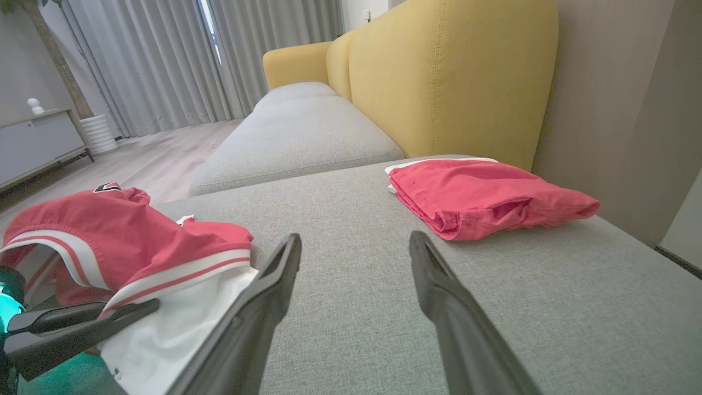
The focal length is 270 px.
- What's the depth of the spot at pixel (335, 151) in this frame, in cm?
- About 66.3 centimeters
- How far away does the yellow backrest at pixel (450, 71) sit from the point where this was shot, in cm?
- About 53.9 centimeters
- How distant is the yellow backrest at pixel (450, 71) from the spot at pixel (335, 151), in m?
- About 0.298 meters
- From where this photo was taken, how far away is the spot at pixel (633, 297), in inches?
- About 8.0 inches
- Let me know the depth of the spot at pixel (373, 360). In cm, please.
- About 18.4 centimeters
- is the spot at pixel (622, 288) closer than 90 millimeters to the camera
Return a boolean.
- False
